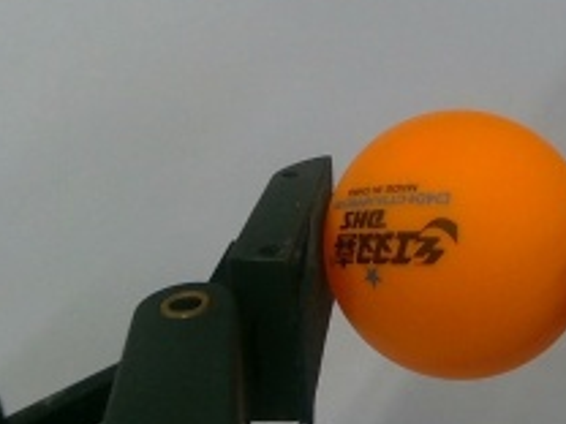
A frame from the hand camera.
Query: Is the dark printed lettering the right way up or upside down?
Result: Upside down
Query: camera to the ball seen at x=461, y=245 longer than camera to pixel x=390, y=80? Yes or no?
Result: no
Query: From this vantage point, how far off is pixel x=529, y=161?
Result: Close to 0.083 meters.
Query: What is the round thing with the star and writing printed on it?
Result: It is an orange ping-pong ball.
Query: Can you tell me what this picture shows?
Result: An orange ping-pong ball with dark printing sits beside a dark gripper finger, against a plain pale grey background.
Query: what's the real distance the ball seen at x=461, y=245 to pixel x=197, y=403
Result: Approximately 0.040 meters.
